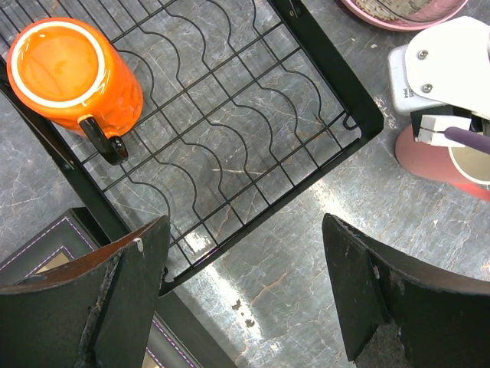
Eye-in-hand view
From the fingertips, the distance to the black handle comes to 18.6 centimetres.
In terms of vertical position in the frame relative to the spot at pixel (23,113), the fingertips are further down.
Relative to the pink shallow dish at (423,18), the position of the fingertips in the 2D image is lower.
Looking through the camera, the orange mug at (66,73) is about 23.8 centimetres away.
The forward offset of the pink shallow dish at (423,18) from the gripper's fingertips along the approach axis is 30.2 centimetres.
